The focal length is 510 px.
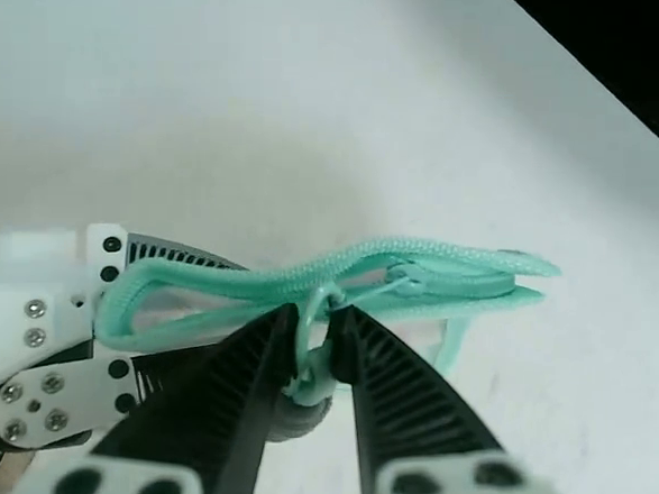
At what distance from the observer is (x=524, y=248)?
1.254ft

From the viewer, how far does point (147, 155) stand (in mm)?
345

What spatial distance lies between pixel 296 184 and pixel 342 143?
1.92 inches

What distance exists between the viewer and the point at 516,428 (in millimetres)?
349

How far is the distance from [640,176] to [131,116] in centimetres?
39.1

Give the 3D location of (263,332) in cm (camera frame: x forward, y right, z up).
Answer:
(12.4, -1.6, -2.1)

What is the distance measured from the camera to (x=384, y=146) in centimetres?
38.3

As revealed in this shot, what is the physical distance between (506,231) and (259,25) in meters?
0.245

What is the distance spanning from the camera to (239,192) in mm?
353

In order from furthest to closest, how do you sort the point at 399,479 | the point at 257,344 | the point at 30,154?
1. the point at 30,154
2. the point at 257,344
3. the point at 399,479

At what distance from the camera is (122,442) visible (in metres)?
0.084

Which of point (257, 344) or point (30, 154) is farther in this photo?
point (30, 154)

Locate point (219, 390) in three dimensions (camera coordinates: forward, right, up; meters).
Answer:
(0.102, -0.022, -0.029)

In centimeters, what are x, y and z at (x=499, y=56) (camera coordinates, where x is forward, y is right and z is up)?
(41.9, 13.8, 15.5)

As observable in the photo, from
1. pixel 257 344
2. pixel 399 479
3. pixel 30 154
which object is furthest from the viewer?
pixel 30 154

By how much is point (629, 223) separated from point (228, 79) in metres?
0.324

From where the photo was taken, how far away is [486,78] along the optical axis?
1.354 feet

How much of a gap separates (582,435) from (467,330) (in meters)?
0.101

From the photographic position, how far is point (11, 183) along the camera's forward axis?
0.326 m

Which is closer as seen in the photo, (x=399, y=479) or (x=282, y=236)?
(x=399, y=479)

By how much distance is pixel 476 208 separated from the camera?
384 millimetres

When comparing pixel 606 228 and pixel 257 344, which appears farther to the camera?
pixel 606 228

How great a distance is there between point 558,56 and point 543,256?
174 mm
